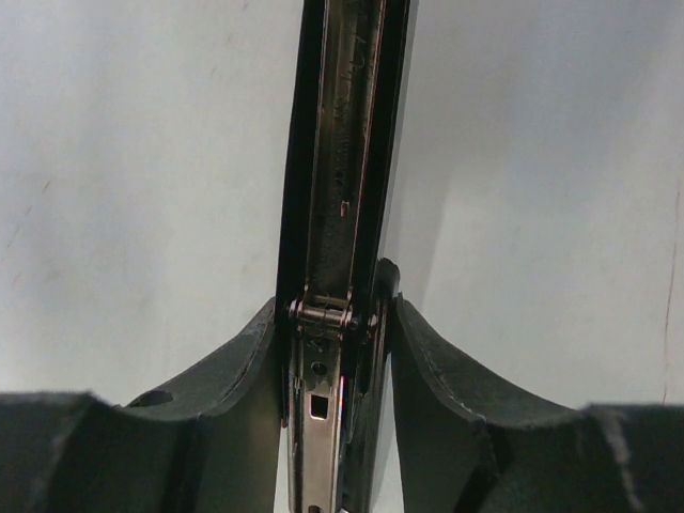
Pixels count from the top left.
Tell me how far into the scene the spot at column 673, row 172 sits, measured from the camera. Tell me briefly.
Maybe 0.158 metres.
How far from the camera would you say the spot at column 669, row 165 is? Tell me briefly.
That's 0.158 metres.
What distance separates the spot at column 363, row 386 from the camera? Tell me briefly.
Estimated at 0.133 metres.
